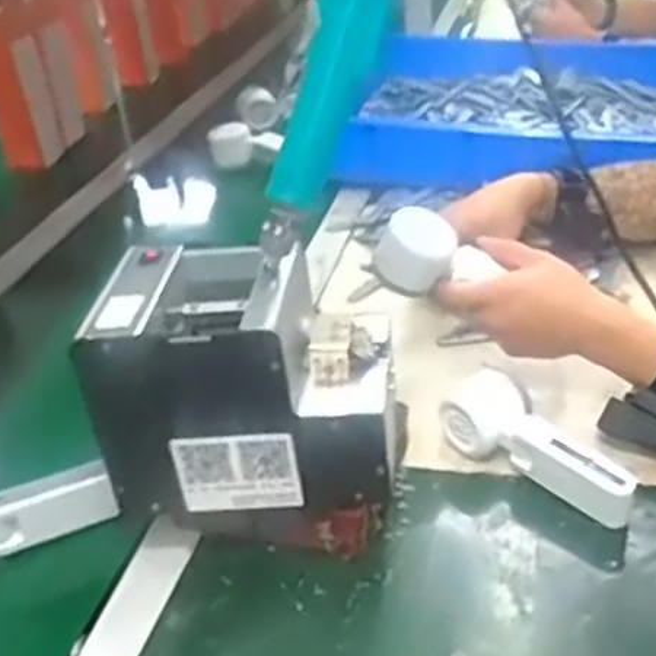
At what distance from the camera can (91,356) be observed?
1.799 ft

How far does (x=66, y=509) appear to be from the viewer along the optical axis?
648 mm

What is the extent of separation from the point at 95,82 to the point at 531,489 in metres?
1.045

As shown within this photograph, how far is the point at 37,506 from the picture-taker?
0.641 meters

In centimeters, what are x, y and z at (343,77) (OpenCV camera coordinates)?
(1.1, -15.5, 56.4)

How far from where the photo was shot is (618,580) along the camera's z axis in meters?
0.569

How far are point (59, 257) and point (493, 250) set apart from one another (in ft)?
2.490

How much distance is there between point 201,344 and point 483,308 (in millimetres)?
255

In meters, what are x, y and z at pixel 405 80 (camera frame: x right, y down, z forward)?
(0.119, -0.369, 1.339)

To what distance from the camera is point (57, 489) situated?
0.646 metres

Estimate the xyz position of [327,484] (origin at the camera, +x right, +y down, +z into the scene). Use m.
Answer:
(0.001, 0.100, 0.581)

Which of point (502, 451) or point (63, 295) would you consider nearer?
point (502, 451)

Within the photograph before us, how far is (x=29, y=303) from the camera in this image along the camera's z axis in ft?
4.238

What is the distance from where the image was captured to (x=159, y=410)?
0.568 metres

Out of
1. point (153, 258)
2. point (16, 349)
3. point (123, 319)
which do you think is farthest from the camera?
point (16, 349)

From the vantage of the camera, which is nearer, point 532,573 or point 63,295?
point 532,573

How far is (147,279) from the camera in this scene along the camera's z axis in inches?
23.50

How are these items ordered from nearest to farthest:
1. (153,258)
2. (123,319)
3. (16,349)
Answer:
(123,319) → (153,258) → (16,349)

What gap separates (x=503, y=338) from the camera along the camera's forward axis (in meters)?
0.706

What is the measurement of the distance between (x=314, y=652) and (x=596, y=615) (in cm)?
17.6

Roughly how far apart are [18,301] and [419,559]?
2.795ft

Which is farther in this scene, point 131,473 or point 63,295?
point 63,295

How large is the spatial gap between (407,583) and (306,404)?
13.4cm
